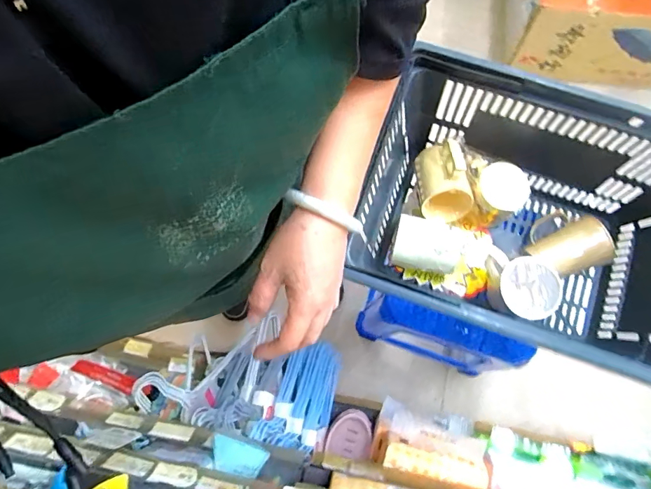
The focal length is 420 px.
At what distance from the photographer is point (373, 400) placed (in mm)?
1026

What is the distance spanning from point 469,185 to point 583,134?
0.569ft

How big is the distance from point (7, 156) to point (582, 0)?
1277 millimetres

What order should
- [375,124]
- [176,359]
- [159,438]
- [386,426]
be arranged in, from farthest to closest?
[176,359] → [386,426] → [159,438] → [375,124]

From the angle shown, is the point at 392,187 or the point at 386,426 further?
the point at 386,426

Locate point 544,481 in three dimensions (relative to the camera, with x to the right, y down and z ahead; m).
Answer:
(0.407, 0.438, 0.773)

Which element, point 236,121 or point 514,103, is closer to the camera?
point 236,121

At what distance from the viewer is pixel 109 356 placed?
1039mm

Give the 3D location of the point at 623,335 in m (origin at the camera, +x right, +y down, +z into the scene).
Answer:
(0.444, 0.136, 0.599)

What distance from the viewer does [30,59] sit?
13.7 cm

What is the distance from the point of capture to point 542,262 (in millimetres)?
593

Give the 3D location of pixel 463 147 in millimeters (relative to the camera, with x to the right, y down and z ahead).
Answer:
(214, -150, 631)

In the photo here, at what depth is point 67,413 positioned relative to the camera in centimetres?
81.0

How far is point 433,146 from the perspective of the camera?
68.1 centimetres

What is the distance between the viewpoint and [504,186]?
635 millimetres

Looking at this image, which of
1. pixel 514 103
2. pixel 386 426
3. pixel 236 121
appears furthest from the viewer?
pixel 386 426

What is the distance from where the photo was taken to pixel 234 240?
27.5cm

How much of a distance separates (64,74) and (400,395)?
110.5 centimetres

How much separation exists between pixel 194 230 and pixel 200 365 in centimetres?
87.2

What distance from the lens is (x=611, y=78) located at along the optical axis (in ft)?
3.534

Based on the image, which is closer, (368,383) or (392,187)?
(392,187)

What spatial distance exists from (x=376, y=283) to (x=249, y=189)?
11.27 inches

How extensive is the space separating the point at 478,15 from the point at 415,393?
1166mm
